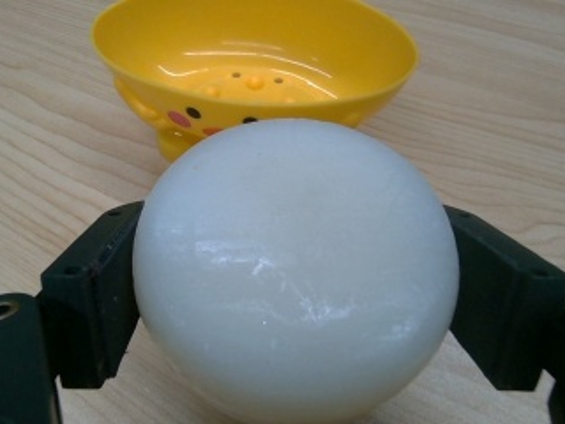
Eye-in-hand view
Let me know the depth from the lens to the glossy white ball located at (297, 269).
6.7 centimeters.
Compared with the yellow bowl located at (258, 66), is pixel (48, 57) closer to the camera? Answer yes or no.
No.
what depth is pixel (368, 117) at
14.2 centimeters.
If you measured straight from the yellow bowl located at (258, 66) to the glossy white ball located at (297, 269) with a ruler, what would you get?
14.7 centimeters.
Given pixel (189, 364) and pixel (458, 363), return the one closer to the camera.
Pixel (189, 364).
